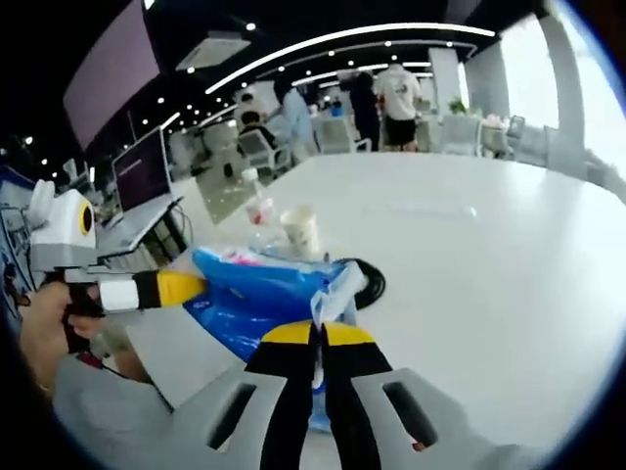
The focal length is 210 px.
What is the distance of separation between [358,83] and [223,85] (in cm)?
365.0

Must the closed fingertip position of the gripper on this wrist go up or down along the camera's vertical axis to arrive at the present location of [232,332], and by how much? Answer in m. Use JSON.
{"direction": "down", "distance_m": 0.027}

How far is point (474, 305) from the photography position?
22.4cm

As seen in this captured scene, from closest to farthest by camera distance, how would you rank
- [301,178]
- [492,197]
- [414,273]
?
[414,273], [492,197], [301,178]

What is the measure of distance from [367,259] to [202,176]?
4979 millimetres

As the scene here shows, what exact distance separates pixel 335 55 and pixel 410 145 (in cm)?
370.5

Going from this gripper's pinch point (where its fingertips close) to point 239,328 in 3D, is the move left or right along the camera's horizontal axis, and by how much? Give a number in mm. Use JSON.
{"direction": "left", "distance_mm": 74}

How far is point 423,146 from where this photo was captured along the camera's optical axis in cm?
238.1

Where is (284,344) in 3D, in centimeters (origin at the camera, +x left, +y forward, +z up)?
(1.4, 7.9, -4.9)

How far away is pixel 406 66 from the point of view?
3641 millimetres

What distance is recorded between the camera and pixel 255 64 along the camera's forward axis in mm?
3325

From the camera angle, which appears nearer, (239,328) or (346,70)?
(239,328)

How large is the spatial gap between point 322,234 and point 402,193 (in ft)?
0.90

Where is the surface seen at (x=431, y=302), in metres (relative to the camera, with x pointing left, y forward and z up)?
(-0.166, 0.255, -0.102)

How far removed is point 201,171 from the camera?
4297 millimetres

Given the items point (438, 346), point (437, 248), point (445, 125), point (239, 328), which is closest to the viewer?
point (239, 328)

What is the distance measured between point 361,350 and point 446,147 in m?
2.22

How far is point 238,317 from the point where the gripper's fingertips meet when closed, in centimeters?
7.9

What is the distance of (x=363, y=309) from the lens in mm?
277

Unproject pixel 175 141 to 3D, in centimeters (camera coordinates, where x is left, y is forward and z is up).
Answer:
(351.2, 392.3, 222.5)

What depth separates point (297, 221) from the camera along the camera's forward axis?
16.15 inches

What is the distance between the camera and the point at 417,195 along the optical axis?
0.53 m

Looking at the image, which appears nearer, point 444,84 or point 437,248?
point 437,248

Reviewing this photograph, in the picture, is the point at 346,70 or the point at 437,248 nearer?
the point at 437,248

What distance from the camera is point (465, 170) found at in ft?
2.03

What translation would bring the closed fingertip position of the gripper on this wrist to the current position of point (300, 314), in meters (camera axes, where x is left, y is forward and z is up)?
(0.022, 0.001, 0.001)

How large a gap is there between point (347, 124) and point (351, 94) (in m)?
0.69
